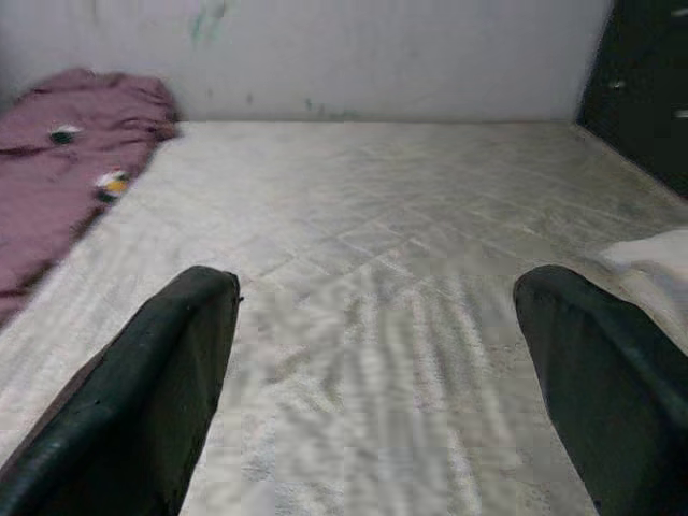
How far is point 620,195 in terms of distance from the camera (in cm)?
96.5

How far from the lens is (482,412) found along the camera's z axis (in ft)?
1.702

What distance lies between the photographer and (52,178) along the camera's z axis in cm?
94.8

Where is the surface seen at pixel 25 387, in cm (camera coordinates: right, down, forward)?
(-40.2, 16.6, 54.7)

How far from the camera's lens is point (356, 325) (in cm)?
63.4

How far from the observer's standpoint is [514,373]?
56.7 cm

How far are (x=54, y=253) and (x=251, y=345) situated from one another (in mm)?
425

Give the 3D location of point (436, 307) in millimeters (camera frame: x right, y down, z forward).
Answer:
(139, 80, 665)

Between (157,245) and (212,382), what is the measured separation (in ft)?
2.535

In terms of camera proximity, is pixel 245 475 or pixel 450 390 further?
pixel 450 390

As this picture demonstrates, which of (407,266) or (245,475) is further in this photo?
(407,266)

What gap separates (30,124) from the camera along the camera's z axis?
108.0 centimetres

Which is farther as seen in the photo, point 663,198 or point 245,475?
point 663,198

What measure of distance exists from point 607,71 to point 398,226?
2.651 feet

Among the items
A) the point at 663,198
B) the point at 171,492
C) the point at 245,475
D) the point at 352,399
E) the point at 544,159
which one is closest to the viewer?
the point at 171,492

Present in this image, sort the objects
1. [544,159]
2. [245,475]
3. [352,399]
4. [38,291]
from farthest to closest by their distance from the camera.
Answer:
[544,159], [38,291], [352,399], [245,475]

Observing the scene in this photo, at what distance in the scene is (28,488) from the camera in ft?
0.155

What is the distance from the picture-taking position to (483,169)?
1.059m

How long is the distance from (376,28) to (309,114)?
308mm

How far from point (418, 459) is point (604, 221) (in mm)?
664

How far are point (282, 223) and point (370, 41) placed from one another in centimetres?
67.8

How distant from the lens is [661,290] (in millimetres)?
630

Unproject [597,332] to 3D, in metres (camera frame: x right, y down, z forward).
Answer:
(0.043, 0.013, 0.074)
